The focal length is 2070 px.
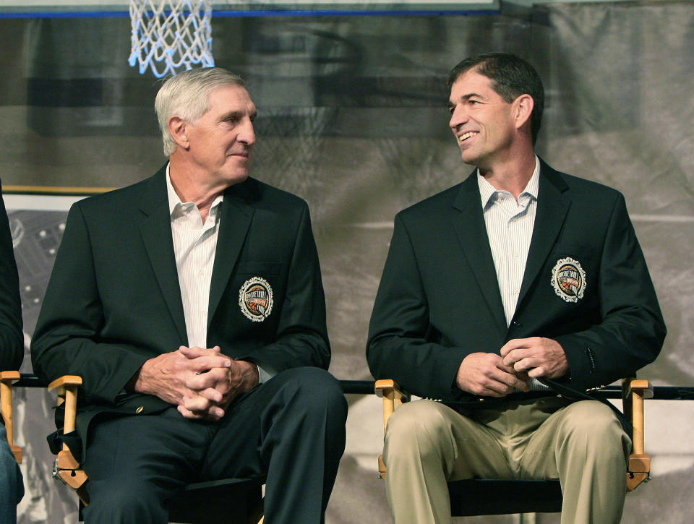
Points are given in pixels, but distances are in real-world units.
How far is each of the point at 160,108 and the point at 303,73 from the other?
6.46ft

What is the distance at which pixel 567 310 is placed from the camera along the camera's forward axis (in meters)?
6.14

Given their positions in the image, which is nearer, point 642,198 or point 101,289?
point 101,289

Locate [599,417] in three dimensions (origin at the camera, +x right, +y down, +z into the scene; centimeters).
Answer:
(66, 40, 538)

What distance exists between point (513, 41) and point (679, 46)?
67 cm

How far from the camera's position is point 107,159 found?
8.65 meters

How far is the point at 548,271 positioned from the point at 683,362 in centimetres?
211

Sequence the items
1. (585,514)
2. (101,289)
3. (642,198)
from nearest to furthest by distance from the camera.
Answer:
(585,514) → (101,289) → (642,198)

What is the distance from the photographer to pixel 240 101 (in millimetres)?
6535

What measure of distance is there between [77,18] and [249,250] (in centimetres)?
281

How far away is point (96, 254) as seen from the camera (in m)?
6.20

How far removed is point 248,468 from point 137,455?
335 mm

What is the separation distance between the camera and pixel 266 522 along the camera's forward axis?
516cm

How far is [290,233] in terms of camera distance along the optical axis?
645cm

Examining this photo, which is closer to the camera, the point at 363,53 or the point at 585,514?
the point at 585,514

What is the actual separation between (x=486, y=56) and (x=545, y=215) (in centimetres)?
71

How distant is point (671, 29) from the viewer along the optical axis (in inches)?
327

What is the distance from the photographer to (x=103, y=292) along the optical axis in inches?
242

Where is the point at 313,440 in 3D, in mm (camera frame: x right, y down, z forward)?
(-85, 452, 5227)

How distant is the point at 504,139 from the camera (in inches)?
261

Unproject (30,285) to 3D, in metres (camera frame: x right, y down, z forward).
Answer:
(-1.31, 0.10, 8.53)

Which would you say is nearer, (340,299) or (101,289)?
(101,289)

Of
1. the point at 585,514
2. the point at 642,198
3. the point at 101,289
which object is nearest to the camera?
the point at 585,514
